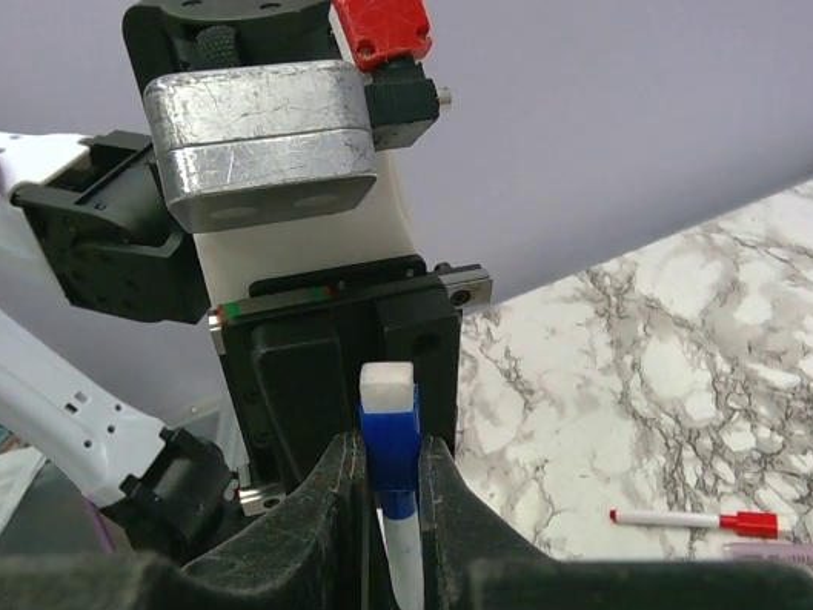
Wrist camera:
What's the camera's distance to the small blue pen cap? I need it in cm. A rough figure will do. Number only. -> 13
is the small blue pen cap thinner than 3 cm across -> yes
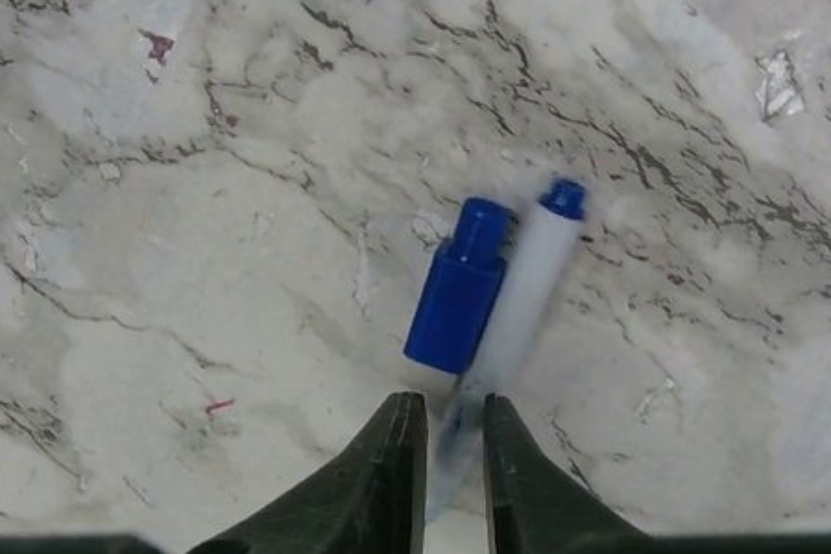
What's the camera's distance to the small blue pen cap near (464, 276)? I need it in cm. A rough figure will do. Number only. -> 14
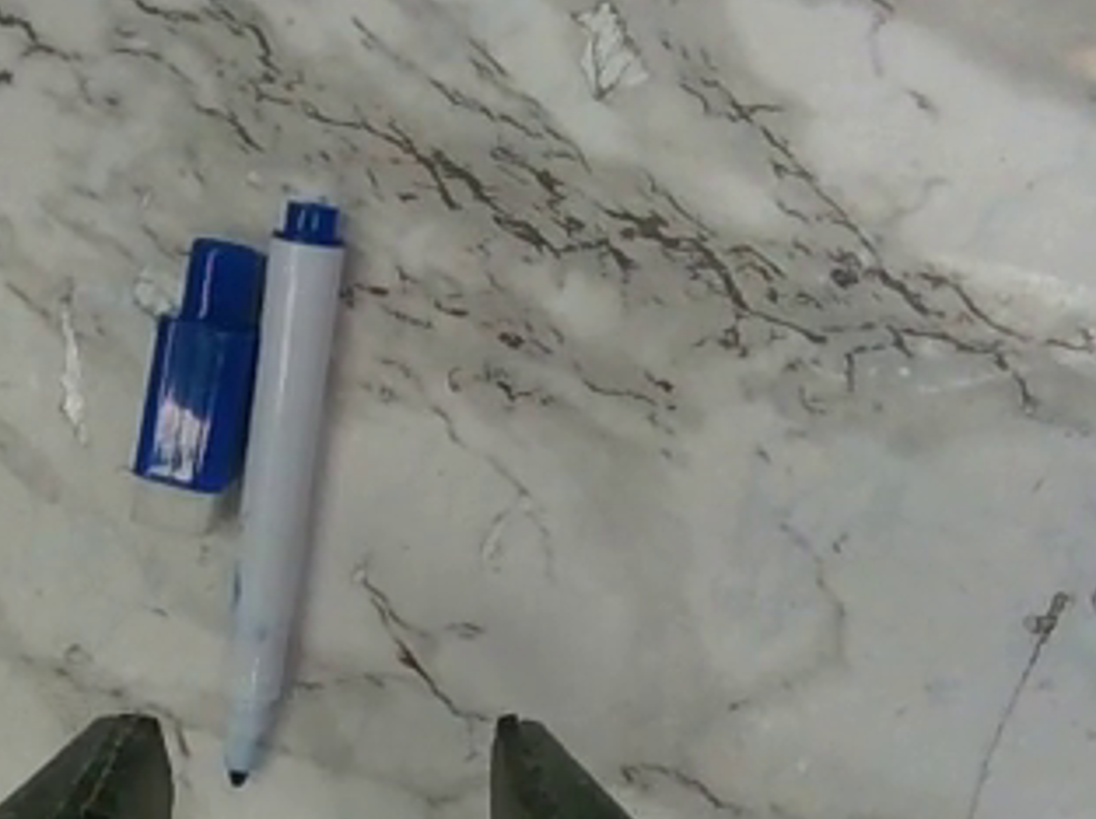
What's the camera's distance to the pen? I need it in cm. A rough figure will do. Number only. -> 18
